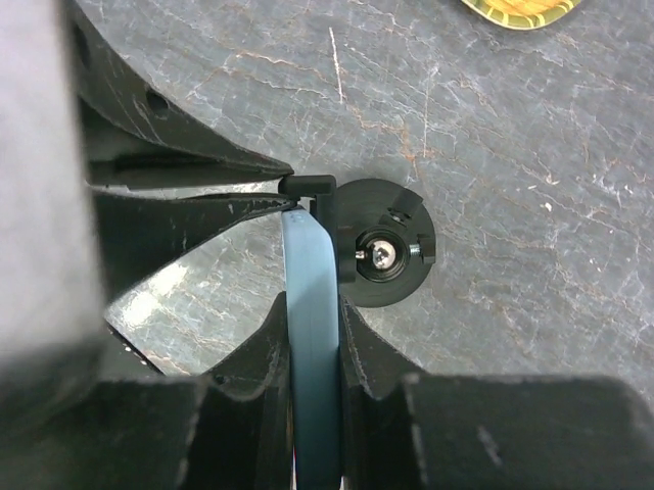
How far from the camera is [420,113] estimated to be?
14.22 inches

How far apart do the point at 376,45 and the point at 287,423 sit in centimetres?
35.7

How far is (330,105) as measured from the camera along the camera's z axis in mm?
360

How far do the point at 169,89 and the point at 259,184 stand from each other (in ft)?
0.389

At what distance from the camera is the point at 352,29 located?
36.0cm

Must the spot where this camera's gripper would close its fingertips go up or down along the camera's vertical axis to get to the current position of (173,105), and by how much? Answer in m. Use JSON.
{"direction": "up", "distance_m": 0.061}

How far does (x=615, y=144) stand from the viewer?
363 mm

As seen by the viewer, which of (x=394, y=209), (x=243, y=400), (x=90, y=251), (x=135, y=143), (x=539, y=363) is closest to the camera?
(x=243, y=400)

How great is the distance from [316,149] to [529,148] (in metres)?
0.195

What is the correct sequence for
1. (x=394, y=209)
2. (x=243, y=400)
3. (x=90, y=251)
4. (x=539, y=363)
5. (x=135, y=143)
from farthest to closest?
(x=539, y=363) → (x=394, y=209) → (x=135, y=143) → (x=90, y=251) → (x=243, y=400)

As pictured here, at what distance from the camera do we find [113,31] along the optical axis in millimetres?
358

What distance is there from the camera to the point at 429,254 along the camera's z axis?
34.0 centimetres

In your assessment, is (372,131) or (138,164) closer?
(138,164)

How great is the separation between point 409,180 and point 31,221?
1.081 ft

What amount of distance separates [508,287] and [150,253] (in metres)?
0.344

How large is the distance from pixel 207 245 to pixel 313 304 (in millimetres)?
286

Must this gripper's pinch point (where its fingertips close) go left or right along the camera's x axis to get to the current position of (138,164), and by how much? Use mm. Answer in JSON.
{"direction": "left", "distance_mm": 54}

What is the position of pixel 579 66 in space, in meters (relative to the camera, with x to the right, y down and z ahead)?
(0.233, -0.164, 0.362)

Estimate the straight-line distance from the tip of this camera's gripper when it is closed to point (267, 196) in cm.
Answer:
4.6

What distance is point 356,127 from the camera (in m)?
0.361

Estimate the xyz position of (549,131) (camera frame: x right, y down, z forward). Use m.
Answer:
(0.205, -0.105, 0.362)

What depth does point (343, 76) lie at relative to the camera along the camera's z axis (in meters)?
0.360

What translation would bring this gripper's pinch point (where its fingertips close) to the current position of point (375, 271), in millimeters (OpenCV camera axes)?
(44, 0, 187)

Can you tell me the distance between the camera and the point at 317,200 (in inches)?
6.74

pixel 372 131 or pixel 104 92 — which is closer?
pixel 104 92

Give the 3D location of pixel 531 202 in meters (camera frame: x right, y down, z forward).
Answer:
(0.189, -0.040, 0.363)
